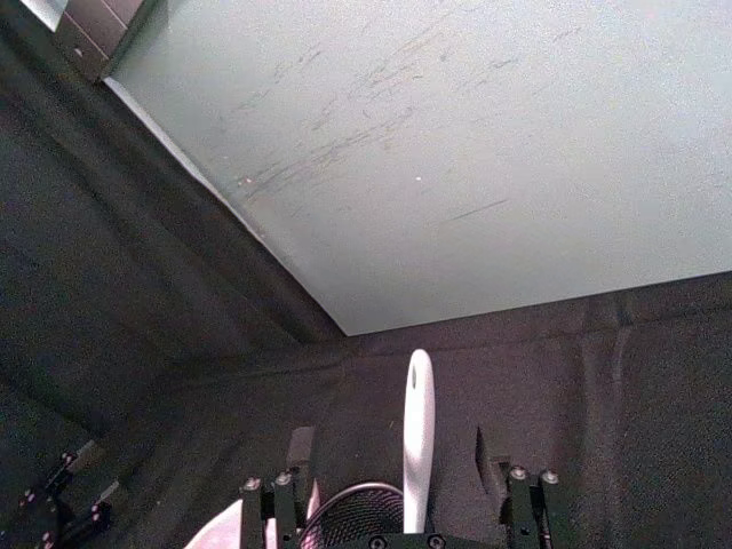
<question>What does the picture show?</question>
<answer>A robot's wrist camera looks over a scuffed pale grey surface and black cloth, with a white handle standing up from a black mesh container near the gripper.</answer>
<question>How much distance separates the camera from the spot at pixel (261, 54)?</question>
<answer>27.0 inches</answer>
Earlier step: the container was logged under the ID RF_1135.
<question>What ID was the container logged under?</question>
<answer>The container was logged under the ID RF_1135.</answer>
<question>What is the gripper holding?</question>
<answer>Nothing that can be seen.</answer>
